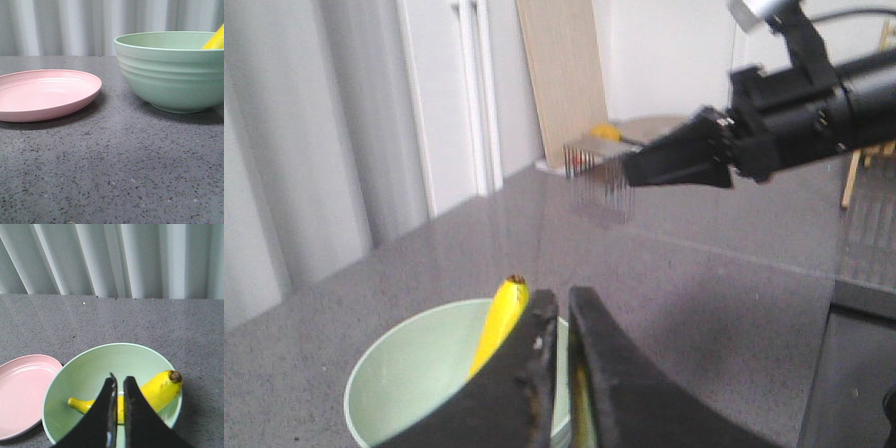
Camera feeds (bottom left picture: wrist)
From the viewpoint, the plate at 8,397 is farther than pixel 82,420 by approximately 40.5 centimeters.
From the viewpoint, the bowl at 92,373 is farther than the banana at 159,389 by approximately 11.5 centimeters.
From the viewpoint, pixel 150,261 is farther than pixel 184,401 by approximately 22.8 centimeters.
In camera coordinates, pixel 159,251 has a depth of 60.8 centimeters.
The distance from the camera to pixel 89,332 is 61.0 centimeters.
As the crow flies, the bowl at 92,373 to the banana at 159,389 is 15.0 centimeters.
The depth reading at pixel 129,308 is 66.1 centimeters.
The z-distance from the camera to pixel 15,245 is 74.8 centimeters.
